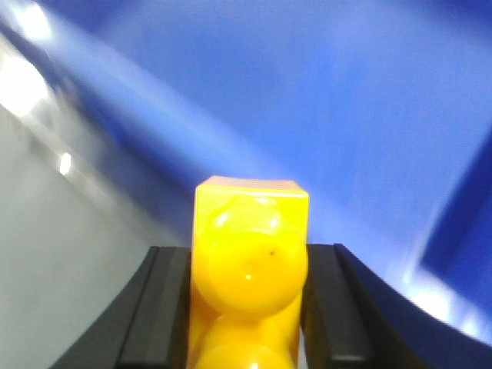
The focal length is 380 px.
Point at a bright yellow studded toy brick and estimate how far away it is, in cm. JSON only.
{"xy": [250, 254], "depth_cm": 8.8}
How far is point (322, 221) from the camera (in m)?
0.192
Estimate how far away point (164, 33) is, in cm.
43.2
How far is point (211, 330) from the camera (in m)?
0.095
